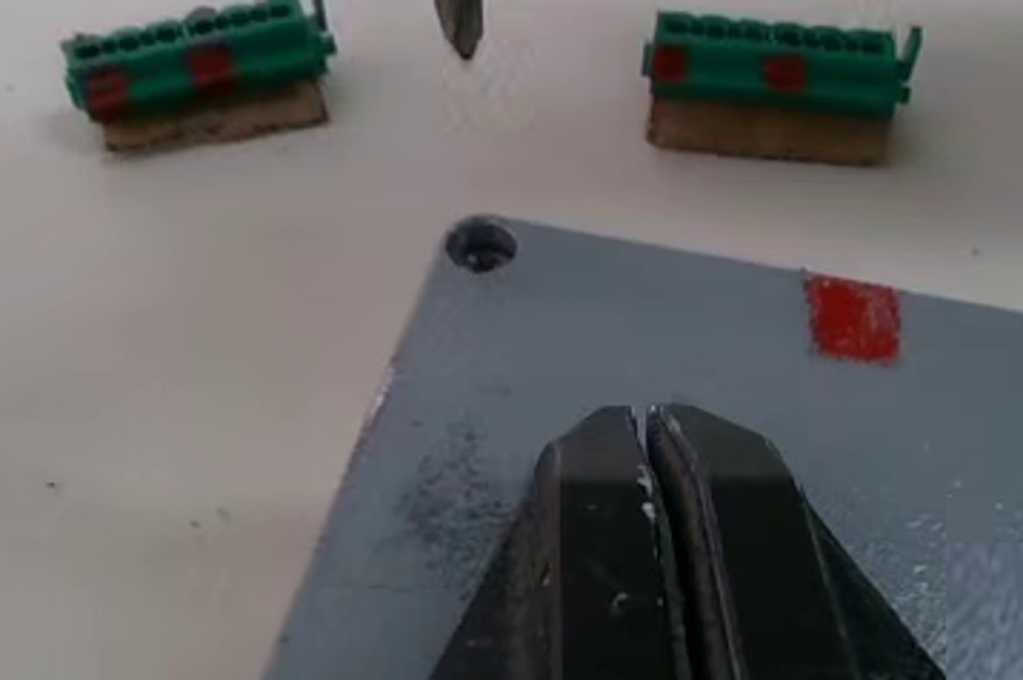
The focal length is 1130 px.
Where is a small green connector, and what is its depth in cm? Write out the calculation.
Location: (155, 67)
Edges: (67, 87), (326, 27)
Apparent span = sqrt((326 - 67)**2 + (87 - 27)**2) = 266 px
Actual span ~ 4.7 cm
Distance from the camera = focal length * actual span / apparent span = 1130 * 4.7 / 266 = 20.0 cm
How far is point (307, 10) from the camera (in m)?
0.229
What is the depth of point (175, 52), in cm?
19.9
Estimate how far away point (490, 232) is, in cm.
12.1
